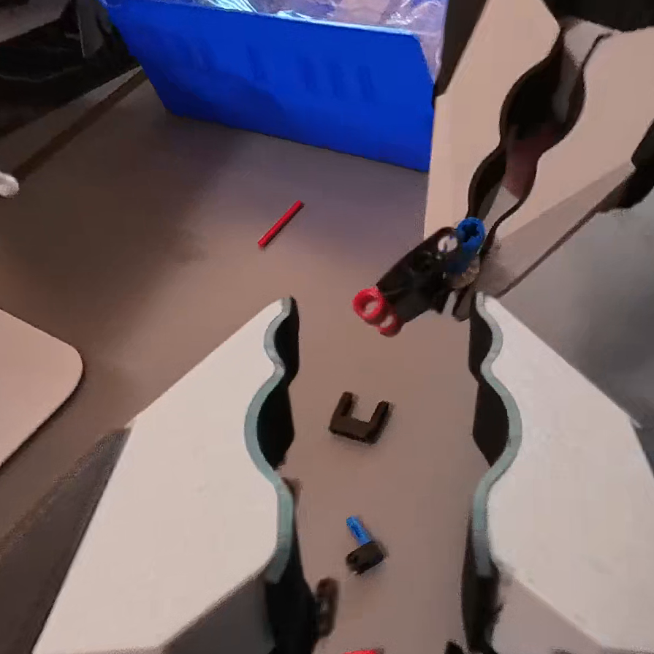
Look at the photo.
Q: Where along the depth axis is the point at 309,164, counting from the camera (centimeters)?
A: I'd say 46.0 centimeters.
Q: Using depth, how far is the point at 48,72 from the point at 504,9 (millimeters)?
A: Roughly 516 millimeters in a straight line.
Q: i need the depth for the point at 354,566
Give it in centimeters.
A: That's 24.5 centimeters.
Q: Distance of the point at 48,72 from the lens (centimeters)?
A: Close to 57.9 centimeters.
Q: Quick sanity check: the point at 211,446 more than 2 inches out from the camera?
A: yes
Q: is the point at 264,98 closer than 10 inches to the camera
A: no
